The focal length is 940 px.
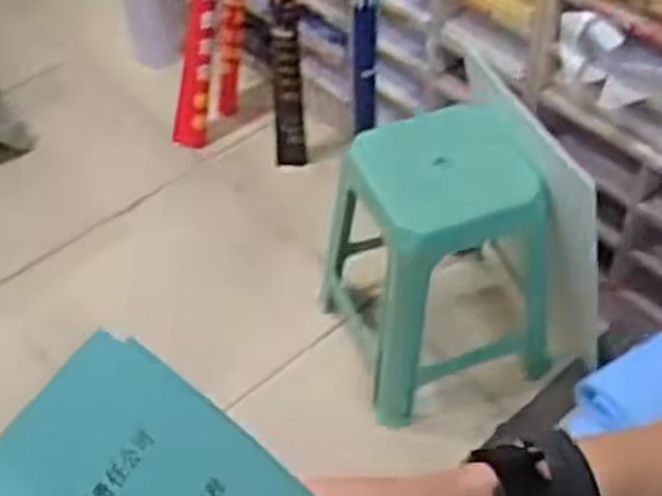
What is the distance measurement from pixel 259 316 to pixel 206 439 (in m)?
1.848

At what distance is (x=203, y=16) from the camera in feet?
7.905

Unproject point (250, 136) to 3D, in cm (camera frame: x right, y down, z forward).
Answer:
(-22.4, -31.1, 261.8)

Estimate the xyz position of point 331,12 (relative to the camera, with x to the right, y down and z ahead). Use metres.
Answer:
(0.002, -0.598, 2.385)

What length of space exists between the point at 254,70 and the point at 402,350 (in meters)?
1.235

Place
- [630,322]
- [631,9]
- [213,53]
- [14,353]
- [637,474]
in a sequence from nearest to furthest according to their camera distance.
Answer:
[637,474] < [631,9] < [14,353] < [630,322] < [213,53]

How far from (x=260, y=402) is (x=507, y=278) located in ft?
2.070

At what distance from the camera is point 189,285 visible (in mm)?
2280

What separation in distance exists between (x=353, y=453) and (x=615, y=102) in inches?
33.55

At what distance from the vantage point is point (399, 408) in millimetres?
1896

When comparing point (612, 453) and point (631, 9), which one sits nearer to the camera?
point (612, 453)

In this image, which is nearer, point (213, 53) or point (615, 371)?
point (615, 371)

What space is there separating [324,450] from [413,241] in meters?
0.529

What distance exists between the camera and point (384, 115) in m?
2.273

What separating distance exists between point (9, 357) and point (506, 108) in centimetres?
106.2

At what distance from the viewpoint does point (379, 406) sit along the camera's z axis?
6.103 ft

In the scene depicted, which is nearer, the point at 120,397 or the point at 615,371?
the point at 120,397

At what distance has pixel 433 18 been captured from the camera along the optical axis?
6.569 feet

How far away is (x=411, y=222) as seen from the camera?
5.161ft

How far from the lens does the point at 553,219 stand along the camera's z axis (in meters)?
1.830

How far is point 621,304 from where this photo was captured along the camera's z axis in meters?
2.026

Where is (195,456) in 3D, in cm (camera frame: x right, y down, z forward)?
(-6.1, 9.5, 42.6)

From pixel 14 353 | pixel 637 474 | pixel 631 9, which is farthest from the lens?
pixel 14 353
